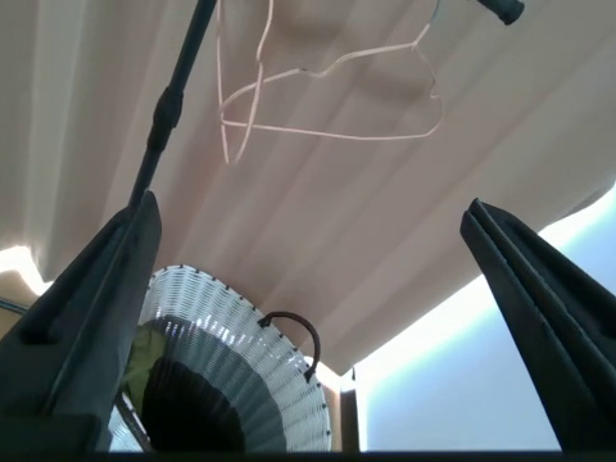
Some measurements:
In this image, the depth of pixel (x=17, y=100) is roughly 75.5 cm.
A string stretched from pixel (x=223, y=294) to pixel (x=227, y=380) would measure 22.2 cm.
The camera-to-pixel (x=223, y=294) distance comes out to 89.6 cm.
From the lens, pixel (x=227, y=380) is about 96.3 cm away.
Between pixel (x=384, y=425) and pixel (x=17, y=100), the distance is 116.8 cm.
